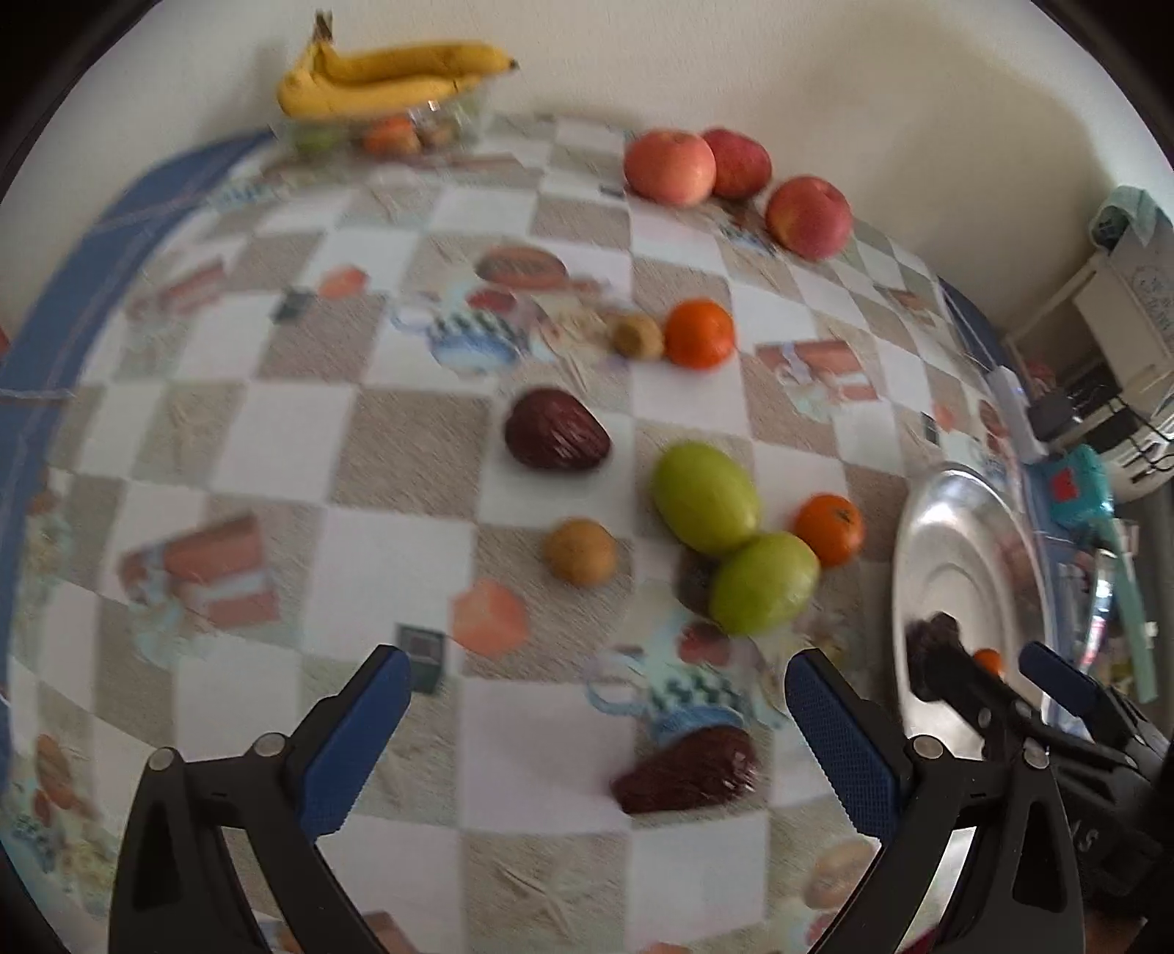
Input: Which side, left or right, should the arm veer to deliberately nudge the steel bowl at x=963, y=558?
Output: right
Input: Compared with the left side of the image, does the right side show more or less of the steel bowl at x=963, y=558?
Output: more
